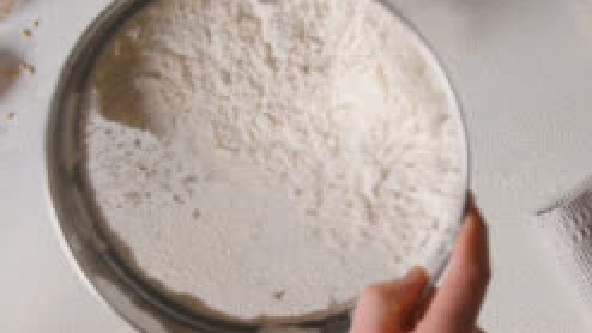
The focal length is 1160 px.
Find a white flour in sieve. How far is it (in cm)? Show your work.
Location: (272, 142)
Endpoints: (89, 104), (463, 185)
Size in the image = √((463 − 89)² + (185 − 104)²) = 383 px
Real size ≈ 22.2 cm
Distance = focal length × real size / size in the image = 1160 × 22.2 / 383 = 67.2 cm
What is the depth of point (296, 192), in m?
0.668
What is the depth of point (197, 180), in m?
0.674
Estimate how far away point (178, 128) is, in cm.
67.3
